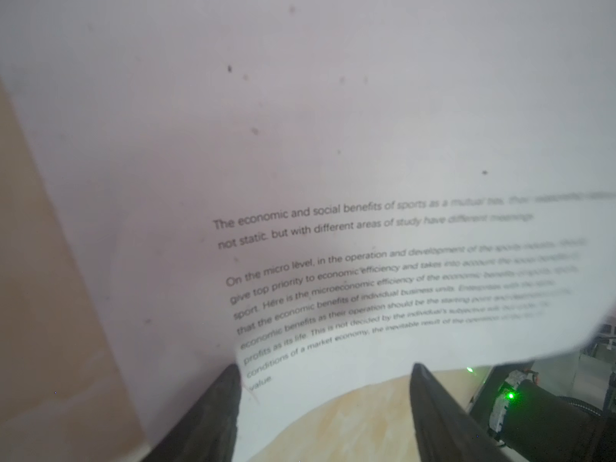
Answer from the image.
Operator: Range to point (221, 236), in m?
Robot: Point (221, 236) sits about 0.080 m away.
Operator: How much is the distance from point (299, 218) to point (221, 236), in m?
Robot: About 0.024 m apart.
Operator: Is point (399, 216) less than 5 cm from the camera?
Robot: No.
